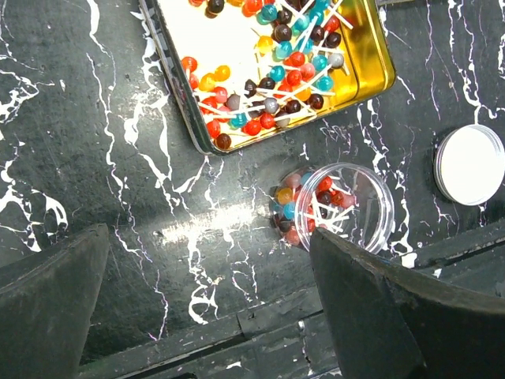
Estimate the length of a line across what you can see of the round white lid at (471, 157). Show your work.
True span ≈ 8.5 cm
Edges: (471, 125), (471, 204)
Span in the image = 204 − 125 = 79 px
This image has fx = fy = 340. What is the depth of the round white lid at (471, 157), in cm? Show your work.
Depth = focal length × true span / span in the image = 340 × 8.5 / 79 = 36.6 cm
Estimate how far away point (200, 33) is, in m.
0.29
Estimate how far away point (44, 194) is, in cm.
27.4
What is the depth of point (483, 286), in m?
0.39
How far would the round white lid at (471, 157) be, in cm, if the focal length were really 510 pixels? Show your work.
Depth = focal length × true span / span in the image = 510 × 8.5 / 79 = 54.9 cm
